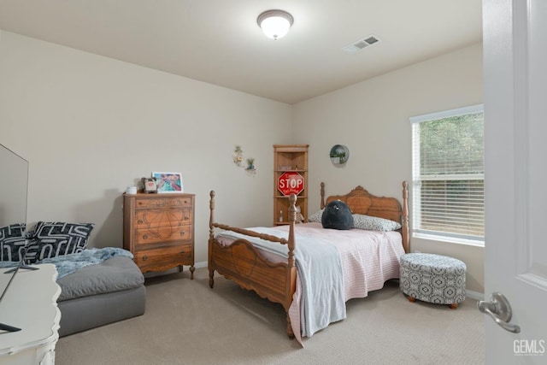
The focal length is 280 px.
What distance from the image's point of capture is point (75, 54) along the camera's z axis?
129 inches

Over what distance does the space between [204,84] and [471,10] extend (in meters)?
3.38

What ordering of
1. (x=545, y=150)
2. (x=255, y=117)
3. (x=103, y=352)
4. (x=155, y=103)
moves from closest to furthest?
(x=545, y=150) < (x=103, y=352) < (x=155, y=103) < (x=255, y=117)

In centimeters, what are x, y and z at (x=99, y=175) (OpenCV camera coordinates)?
(-216, -8, 343)

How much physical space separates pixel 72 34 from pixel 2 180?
7.94ft

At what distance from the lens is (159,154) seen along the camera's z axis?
386 centimetres

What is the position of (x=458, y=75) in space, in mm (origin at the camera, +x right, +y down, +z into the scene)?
(2150, -1241, 3205)

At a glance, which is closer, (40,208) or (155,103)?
(40,208)

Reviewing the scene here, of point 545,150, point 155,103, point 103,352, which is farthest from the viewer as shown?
point 155,103

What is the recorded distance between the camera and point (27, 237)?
2.77 metres

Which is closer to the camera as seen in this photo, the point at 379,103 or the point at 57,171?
the point at 57,171

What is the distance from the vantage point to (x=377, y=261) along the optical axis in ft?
9.98

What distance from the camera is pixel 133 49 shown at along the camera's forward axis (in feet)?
10.7

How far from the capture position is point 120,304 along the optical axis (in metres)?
2.52

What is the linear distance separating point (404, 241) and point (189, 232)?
111 inches

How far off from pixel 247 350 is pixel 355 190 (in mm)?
2837

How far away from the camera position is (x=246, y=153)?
4.76 m

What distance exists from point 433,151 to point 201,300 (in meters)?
3.28

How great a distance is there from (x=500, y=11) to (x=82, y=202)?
3924 mm

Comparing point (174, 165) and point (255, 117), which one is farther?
point (255, 117)

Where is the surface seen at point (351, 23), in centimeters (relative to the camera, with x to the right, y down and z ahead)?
(76, -154, 268)

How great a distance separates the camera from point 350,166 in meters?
4.35

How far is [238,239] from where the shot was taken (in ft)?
9.73
